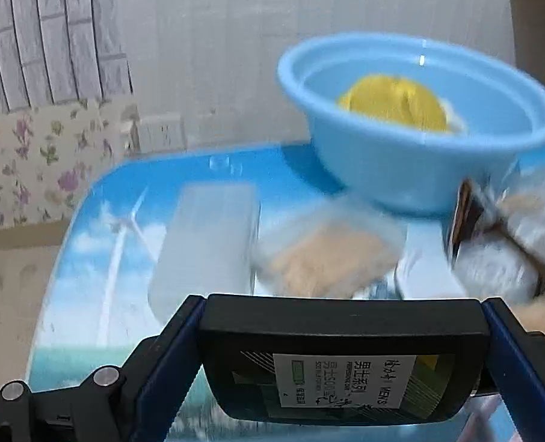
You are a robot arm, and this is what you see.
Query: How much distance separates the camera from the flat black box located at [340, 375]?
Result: approximately 94 millimetres
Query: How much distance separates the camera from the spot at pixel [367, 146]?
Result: approximately 237 millimetres
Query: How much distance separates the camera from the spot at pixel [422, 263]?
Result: approximately 244 millimetres
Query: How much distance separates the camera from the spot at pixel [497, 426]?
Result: approximately 151 millimetres
